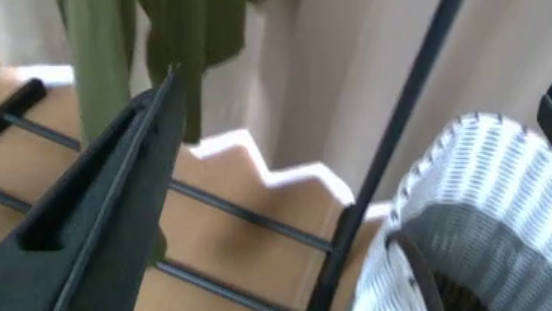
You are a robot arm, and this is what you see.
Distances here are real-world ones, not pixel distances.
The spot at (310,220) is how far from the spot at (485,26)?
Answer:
approximately 47.6 cm
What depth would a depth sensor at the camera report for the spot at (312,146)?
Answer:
approximately 103.1 cm
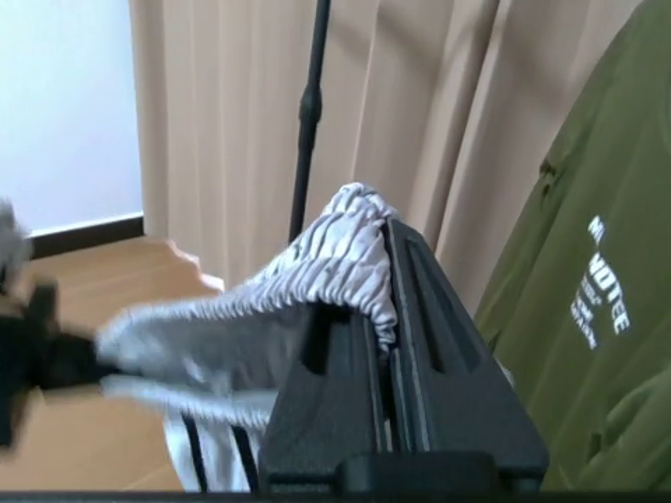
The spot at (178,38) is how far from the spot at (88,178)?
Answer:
approximately 81.6 cm
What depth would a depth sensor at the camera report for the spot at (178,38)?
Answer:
approximately 111.1 cm
